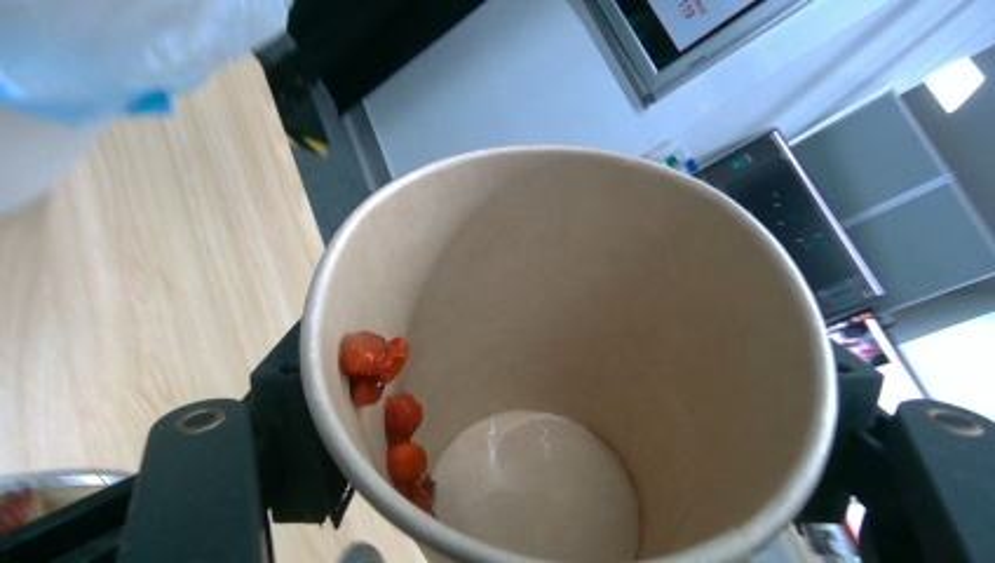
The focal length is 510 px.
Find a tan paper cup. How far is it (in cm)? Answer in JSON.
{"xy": [594, 299], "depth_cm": 12.1}
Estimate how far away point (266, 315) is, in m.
0.42
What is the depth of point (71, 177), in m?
0.34
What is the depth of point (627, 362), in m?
0.12
